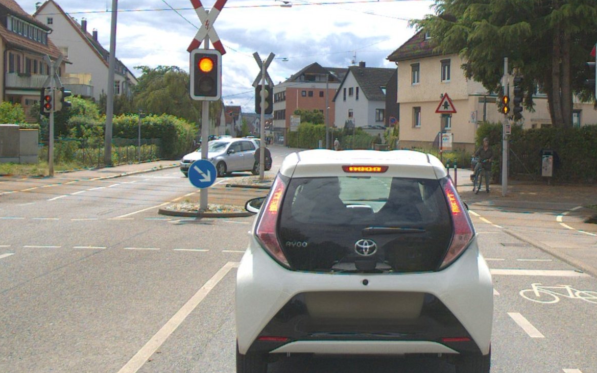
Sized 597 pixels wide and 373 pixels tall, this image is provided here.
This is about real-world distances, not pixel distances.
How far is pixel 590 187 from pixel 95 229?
17759 mm

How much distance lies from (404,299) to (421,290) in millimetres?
157

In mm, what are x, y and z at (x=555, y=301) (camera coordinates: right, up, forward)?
(2594, -1113, 8220)

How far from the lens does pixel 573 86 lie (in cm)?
2951

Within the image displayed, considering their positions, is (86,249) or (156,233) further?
(156,233)

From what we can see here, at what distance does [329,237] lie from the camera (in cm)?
506

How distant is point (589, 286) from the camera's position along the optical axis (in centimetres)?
923

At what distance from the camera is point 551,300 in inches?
324

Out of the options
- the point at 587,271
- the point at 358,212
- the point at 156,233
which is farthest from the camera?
the point at 156,233

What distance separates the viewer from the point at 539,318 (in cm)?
735

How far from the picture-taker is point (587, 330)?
23.1 ft

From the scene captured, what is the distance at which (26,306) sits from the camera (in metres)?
7.81

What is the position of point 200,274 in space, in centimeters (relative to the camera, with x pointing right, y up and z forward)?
(-113, -97, 975)

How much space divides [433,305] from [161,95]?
68.3 meters

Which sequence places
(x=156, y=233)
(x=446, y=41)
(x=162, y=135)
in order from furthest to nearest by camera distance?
(x=162, y=135) > (x=446, y=41) > (x=156, y=233)

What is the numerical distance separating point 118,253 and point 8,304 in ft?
11.2

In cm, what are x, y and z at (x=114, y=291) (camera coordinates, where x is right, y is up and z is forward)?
(-186, -101, 863)

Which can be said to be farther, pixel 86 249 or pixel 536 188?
pixel 536 188

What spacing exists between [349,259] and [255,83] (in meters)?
25.1

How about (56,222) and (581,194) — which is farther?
(581,194)

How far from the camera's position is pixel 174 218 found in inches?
660

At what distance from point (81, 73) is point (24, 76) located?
1043 inches

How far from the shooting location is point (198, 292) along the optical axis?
8.65 meters
